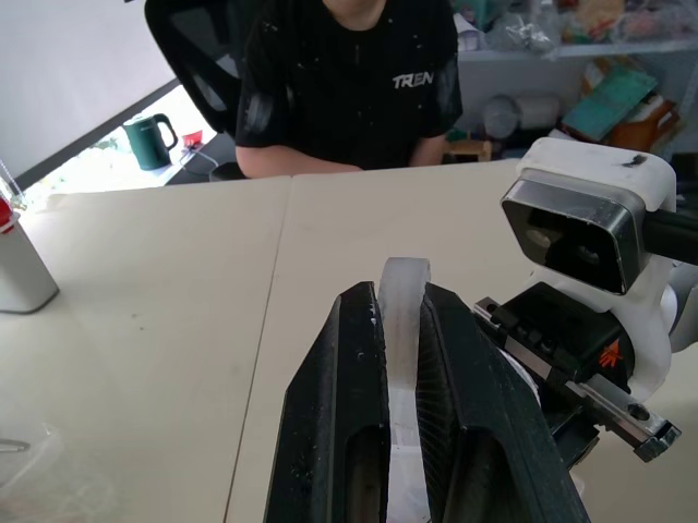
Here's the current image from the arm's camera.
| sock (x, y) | Not visible. |
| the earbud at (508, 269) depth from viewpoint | Not in the image. |
| less depth (the black shirt at (349, 82) vs point (144, 128)) | The black shirt at (349, 82). |
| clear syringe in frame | No. |
